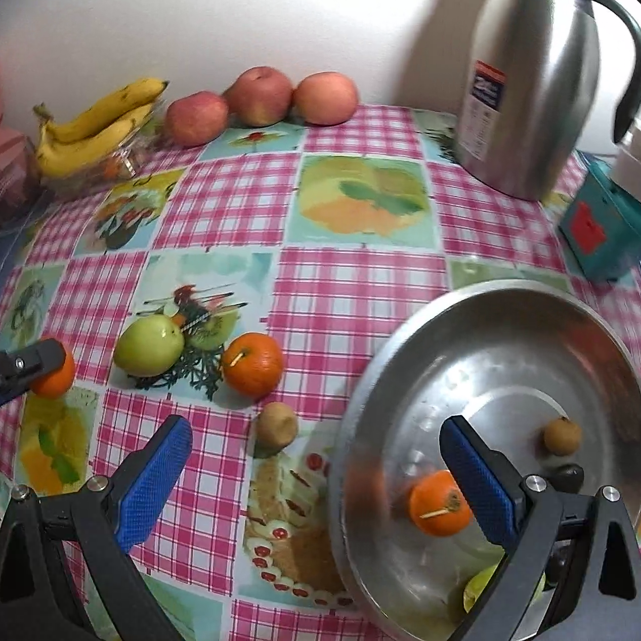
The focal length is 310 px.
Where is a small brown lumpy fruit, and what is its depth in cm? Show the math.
Pixel: (276, 426)
Edge pixels: (255, 429), (298, 426)
Span in the image = sqrt((298 - 255)^2 + (429 - 426)^2) = 43 px
True span: about 2.3 cm
Depth = focal length * true span / span in the image = 310 * 2.3 / 43 = 16.6 cm
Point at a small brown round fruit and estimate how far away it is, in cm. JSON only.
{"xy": [562, 436], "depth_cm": 13.5}
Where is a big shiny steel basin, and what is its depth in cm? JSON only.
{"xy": [508, 328], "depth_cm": 17.7}
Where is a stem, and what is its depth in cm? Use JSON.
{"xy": [434, 514], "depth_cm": 12.2}
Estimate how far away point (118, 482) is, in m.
0.066
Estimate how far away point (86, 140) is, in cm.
26.7
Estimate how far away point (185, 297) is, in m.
0.223
